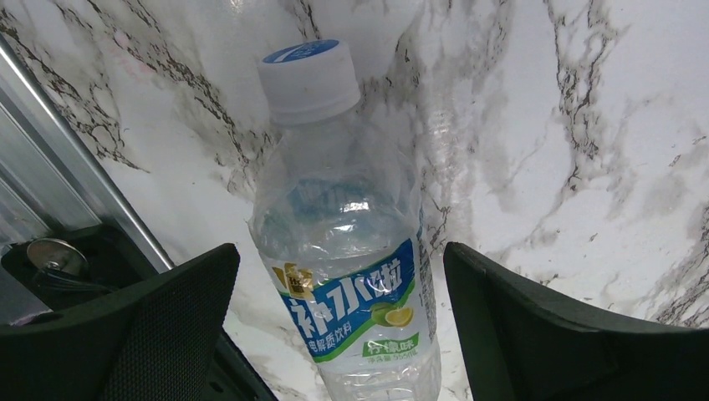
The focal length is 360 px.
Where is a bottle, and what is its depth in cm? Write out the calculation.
Location: (335, 225)
Edges: (252, 237), (421, 214)
Span in the image = sqrt((421 - 252)^2 + (237 - 214)^2) = 171 px
Real span ≈ 6.1 cm
Depth = focal length * real span / span in the image = 360 * 6.1 / 171 = 12.8 cm
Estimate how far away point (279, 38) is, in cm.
14.2
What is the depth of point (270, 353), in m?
0.266
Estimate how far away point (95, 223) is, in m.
0.195
